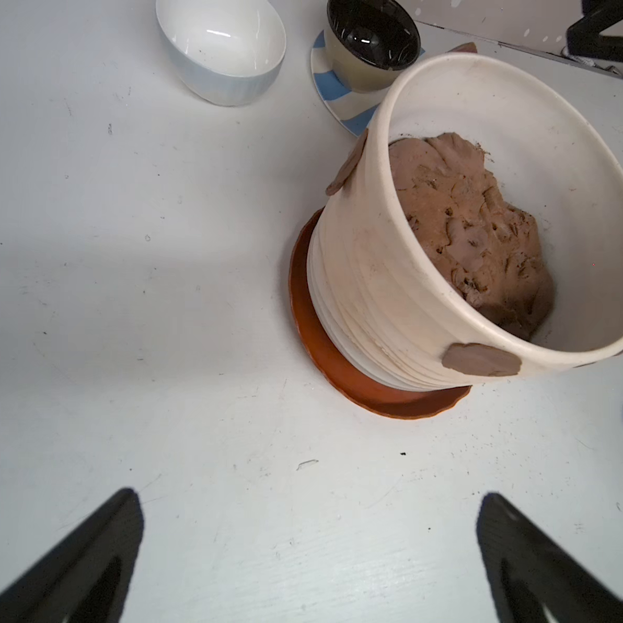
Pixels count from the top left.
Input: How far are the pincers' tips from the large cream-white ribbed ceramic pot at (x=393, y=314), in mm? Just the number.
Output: 128
